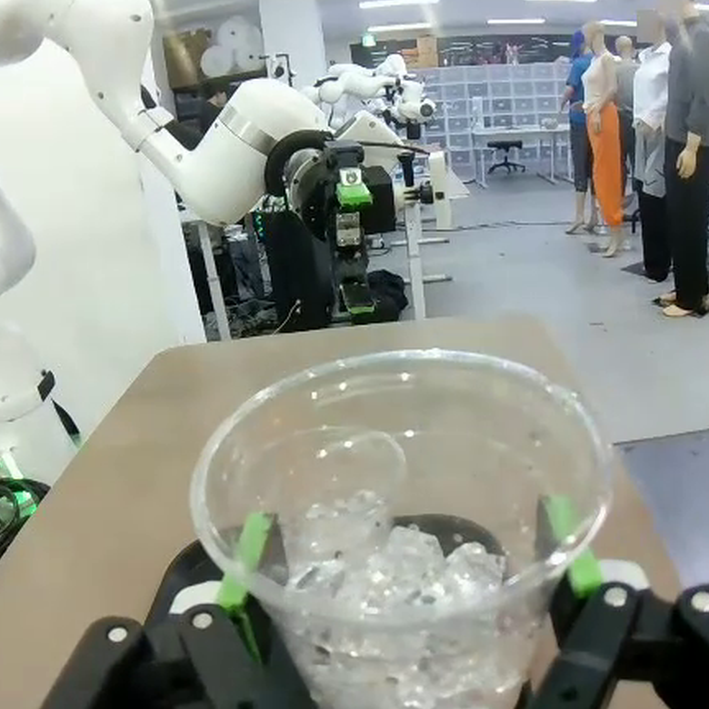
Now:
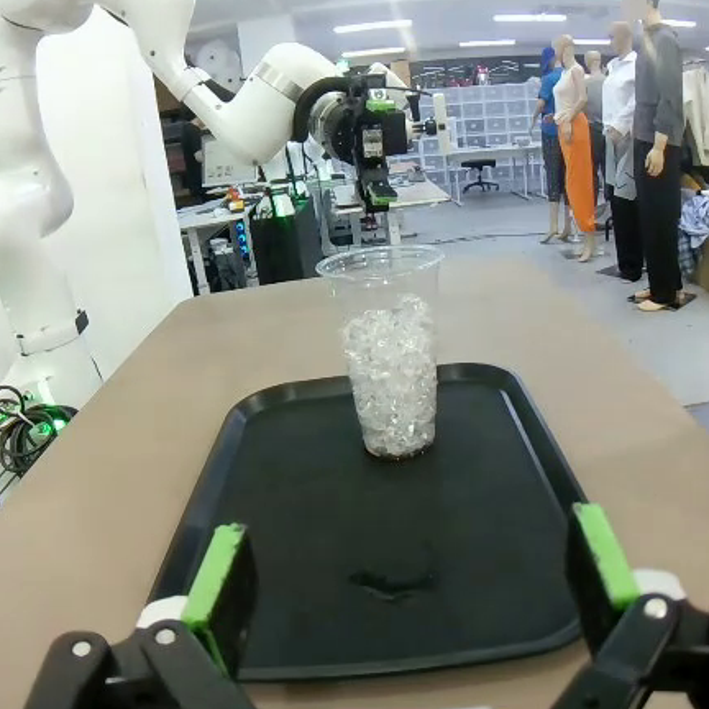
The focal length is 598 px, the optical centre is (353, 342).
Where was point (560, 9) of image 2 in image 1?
out of view
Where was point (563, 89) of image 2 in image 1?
[593, 77]
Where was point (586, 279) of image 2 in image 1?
[611, 277]
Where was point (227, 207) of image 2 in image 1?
hidden
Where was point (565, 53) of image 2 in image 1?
[595, 40]
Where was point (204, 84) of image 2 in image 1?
[164, 129]
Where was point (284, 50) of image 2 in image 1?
[257, 87]
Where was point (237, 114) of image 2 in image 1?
[198, 168]
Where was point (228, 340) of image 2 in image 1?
[192, 431]
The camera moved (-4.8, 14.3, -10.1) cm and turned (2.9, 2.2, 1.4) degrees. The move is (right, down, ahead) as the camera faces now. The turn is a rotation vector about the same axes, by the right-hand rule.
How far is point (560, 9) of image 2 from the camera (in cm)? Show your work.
In image 1: out of view, so can't triangulate
Estimated depth ≈ 511.6 cm
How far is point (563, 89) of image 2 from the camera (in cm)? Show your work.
In image 1: (593, 77)
Lens distortion: too large to triangulate
Estimated depth ≈ 371.7 cm
